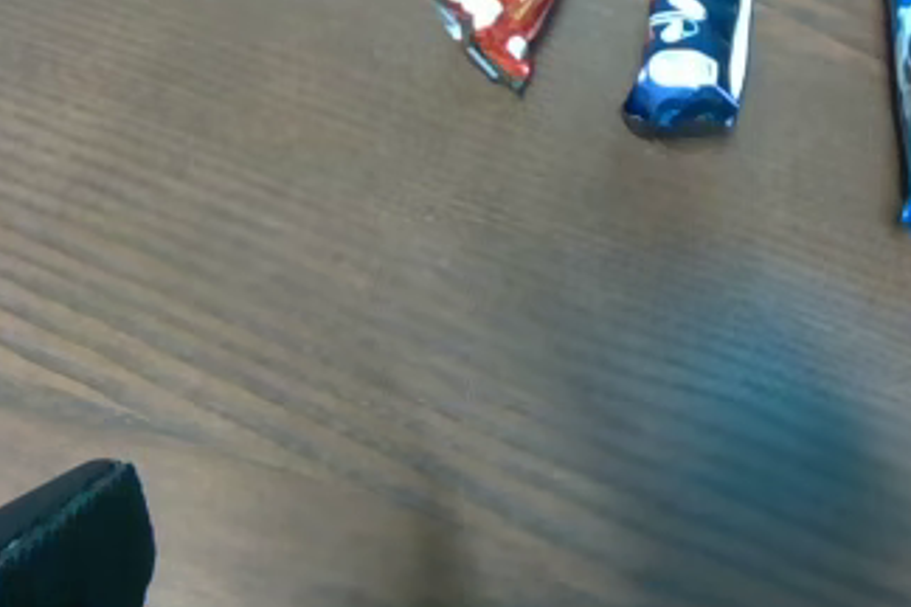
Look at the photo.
claw tip to the green-and-red chocolate bar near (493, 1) distance	192 millimetres.
